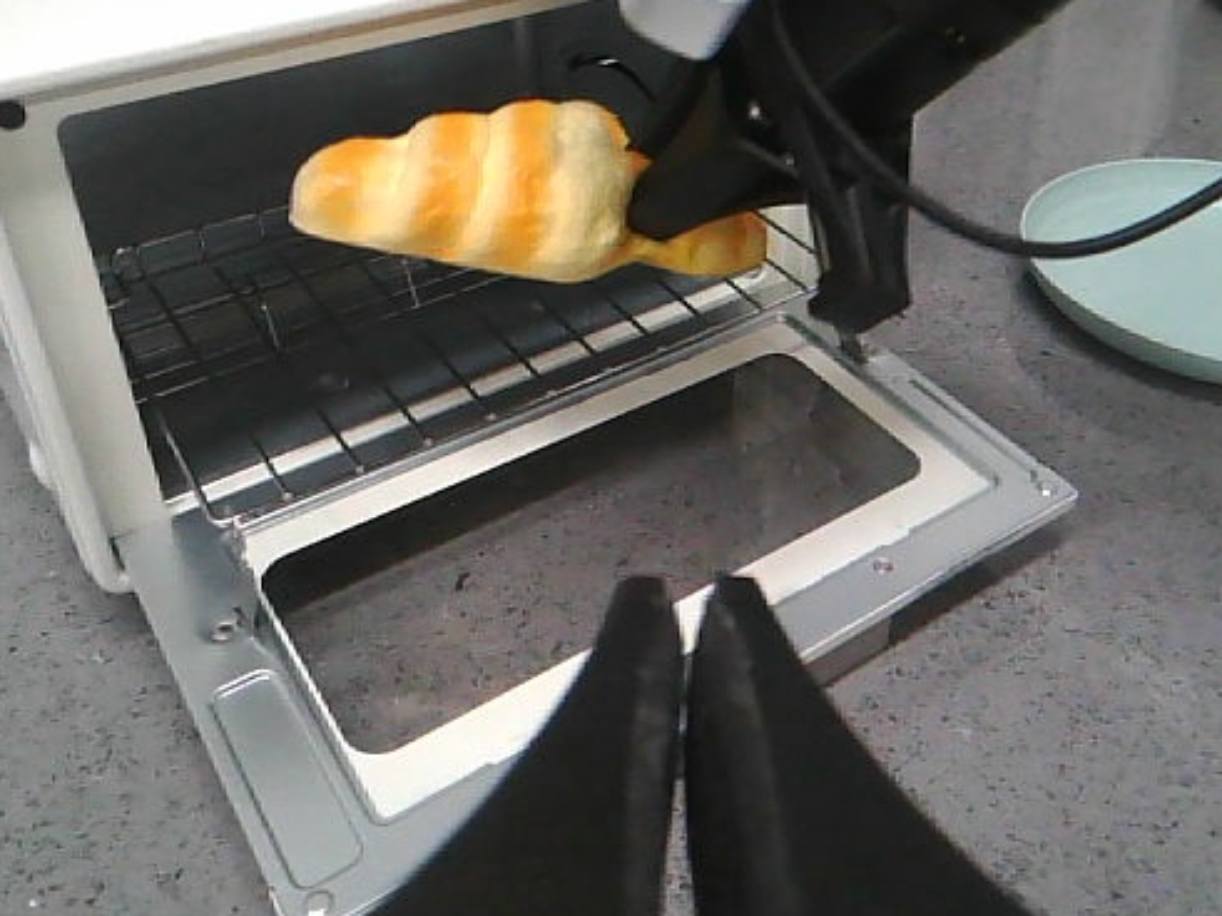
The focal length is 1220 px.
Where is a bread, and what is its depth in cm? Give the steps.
Location: (518, 190)
Opposite edges: (526, 100), (526, 275)
Size in pixels = 275 - 100 = 175 px
Actual size ≈ 5.2 cm
Distance = focal length · actual size / size in pixels = 1220 · 5.2 / 175 = 36.3 cm
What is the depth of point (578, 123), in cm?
36.2
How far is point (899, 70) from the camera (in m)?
0.308
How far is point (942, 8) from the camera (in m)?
0.292
